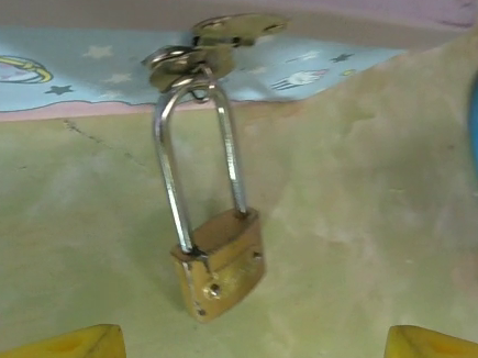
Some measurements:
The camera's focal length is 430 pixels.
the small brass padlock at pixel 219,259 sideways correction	1.0 centimetres to the left
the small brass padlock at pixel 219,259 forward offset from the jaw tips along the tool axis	2.9 centimetres
